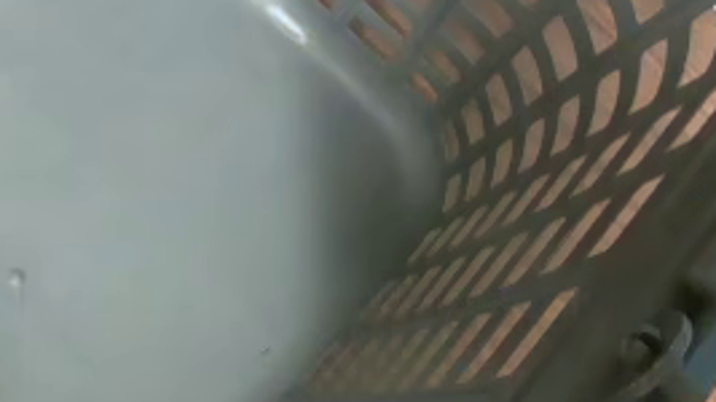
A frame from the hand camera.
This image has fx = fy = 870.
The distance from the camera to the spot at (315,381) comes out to 356 mm.
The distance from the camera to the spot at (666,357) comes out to 128 mm.
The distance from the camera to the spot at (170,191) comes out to 387 mm.
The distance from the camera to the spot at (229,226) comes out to 390 mm.
